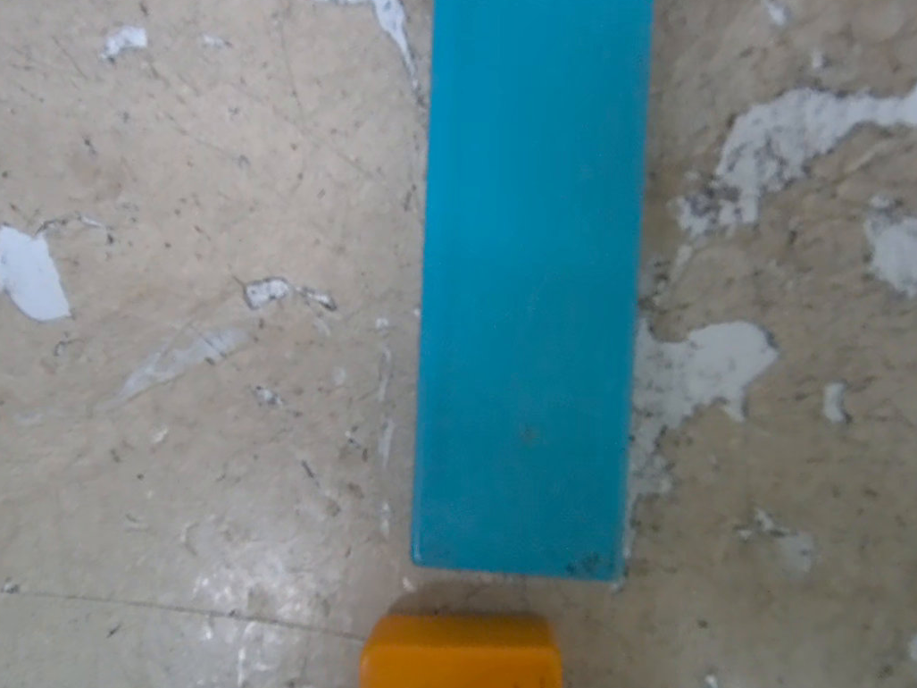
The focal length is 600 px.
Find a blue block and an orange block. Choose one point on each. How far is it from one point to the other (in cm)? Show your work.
Blue block: pixel (541, 47), depth ~ 8.0 cm
Orange block: pixel (457, 677), depth ~ 8.4 cm
Gap in the image plane ~ 8.0 cm
Depth gap = 8.4 - 8.0 = 0.4 cm
Total distance = sqrt(gap in the image plane**2 + depth gap**2) = sqrt(8.0**2 + 0.4**2) = 8.0 cm
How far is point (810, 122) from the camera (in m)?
0.091
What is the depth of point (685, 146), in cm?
9.3
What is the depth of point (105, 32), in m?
0.100
